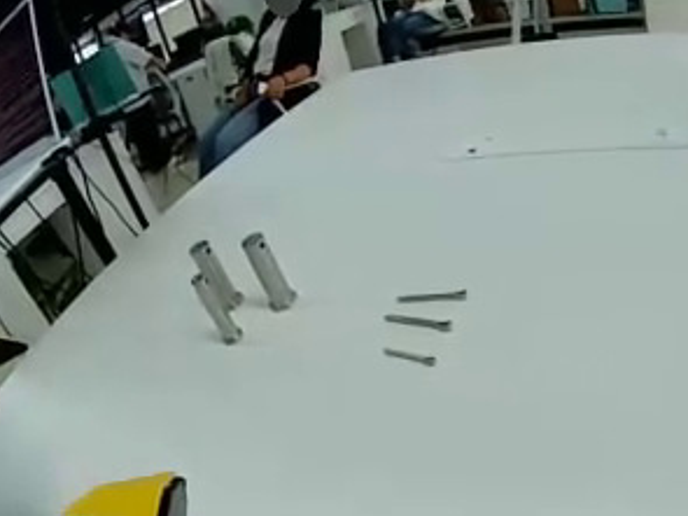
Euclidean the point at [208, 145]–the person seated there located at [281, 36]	24.9 inches
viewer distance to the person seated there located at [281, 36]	88.1 inches
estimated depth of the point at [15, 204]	23.8 inches
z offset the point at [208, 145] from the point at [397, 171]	67.5 inches
